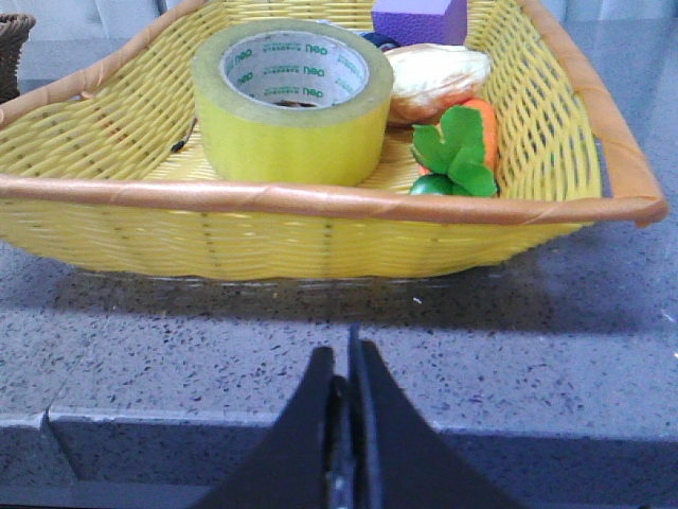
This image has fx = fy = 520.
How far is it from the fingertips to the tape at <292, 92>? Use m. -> 0.262
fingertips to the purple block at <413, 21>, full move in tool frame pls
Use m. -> right by 0.055, then up by 0.088, then forward by 0.339
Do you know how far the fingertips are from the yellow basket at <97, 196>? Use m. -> 0.129
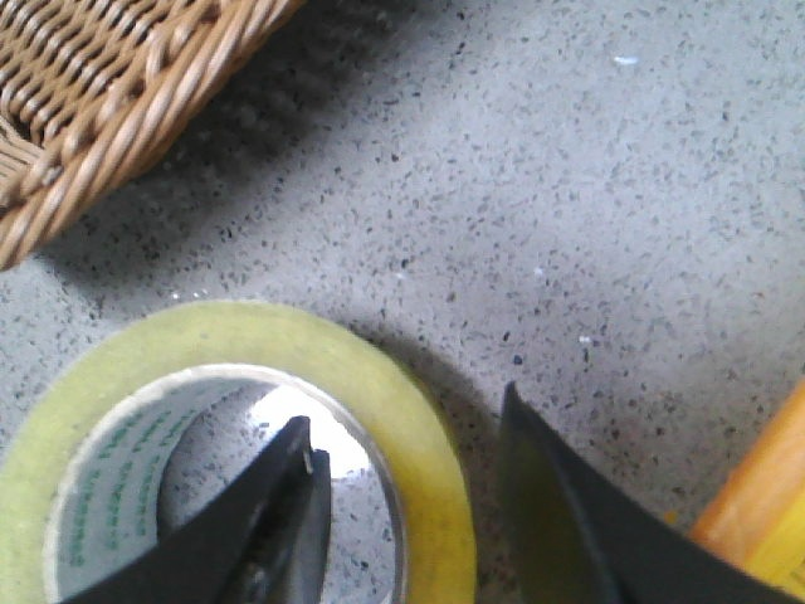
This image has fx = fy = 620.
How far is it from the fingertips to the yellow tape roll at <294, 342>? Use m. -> 0.041
